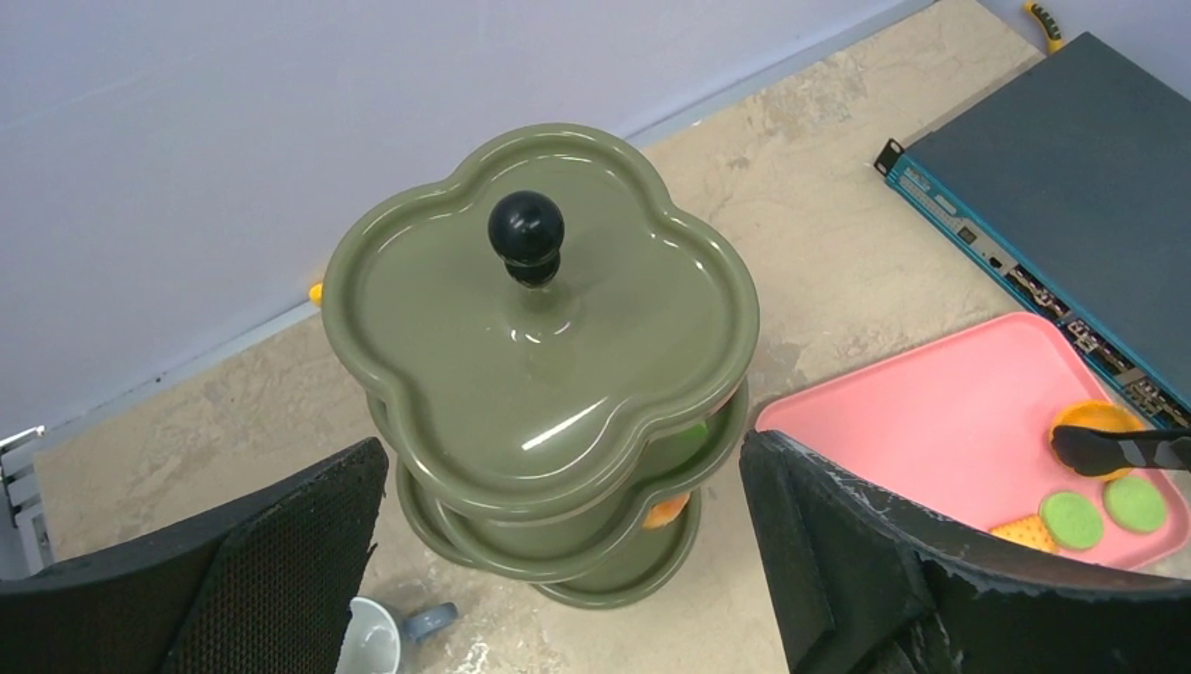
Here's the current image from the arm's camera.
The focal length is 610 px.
How far does the black knob at <527, 216> lie from the point of view of this shot?
A) 156 mm B) 226 mm
B
In this image, is the black knob at <527, 216> narrower than 60 mm?
A) Yes B) No
A
What is the Euclidean distance between the tray at <931, 421> and the green pastry at <1135, 504>?
A) 262 mm B) 167 mm
B
